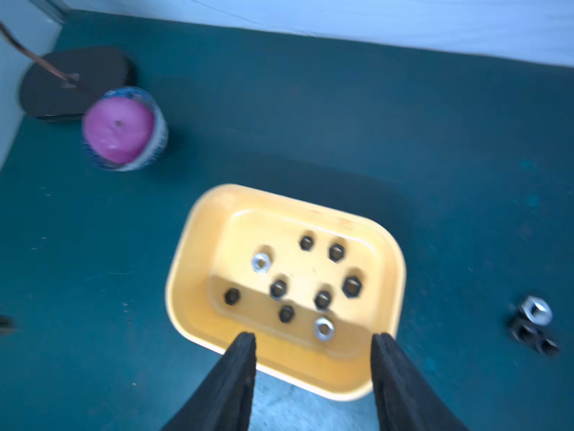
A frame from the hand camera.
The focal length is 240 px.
Question: Can you work out the 3D position of the pink ball relative to the camera? Please use x right, y down, z forward and give the numbers in metres.
Answer: (-0.242, -0.108, 0.312)

